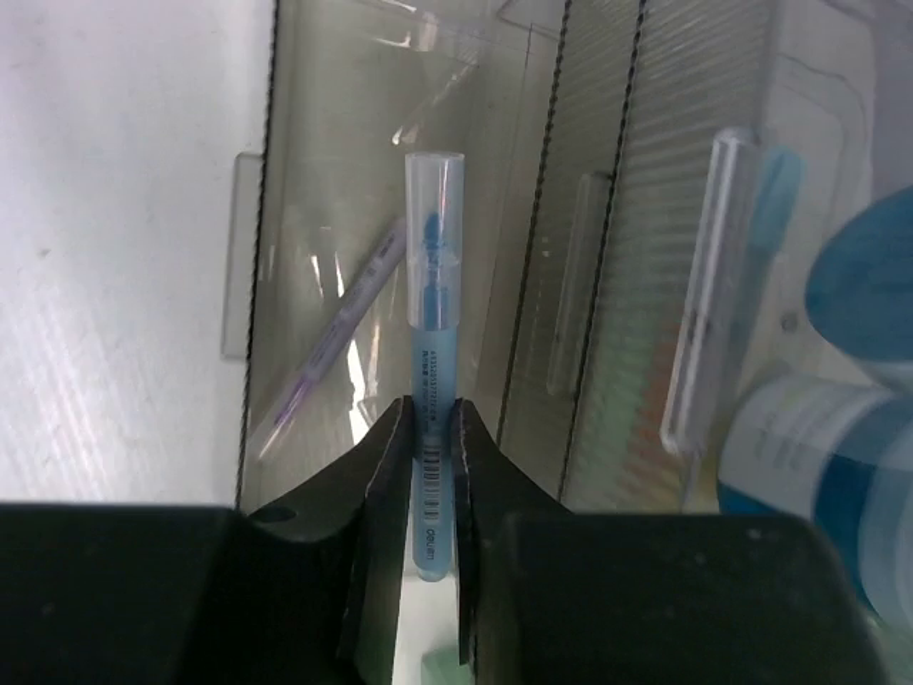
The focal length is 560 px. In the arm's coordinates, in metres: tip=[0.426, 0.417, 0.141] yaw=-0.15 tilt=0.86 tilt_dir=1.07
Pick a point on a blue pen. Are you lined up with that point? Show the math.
Blue pen: at (432, 286)
Spot straight below the gripper: (350, 364)
Offset right in the image ~ -0.008 m, ignoring height (the point only appears right of the landing spot because of the viewpoint)
Offset up in the image ~ 0.033 m
Image right, in the arm's axes = (cos(yaw), sin(yaw)) = (cos(-0.15), sin(-0.15)) = (0.989, -0.149)
Image up, in the arm's axes = (-sin(yaw), cos(yaw)) = (0.149, 0.989)
Move = offset right * image right + offset up * image up = -0.008 * (0.989, -0.149) + 0.033 * (0.149, 0.989) = (-0.003, 0.034) m
New position = tip + move = (0.426, 0.417) + (-0.003, 0.034) = (0.423, 0.451) m
Length of the move = sqrt((-0.003)**2 + 0.034**2) = 0.034 m
Lined up (within 0.02 m)? 0.034 >= 0.02, so no
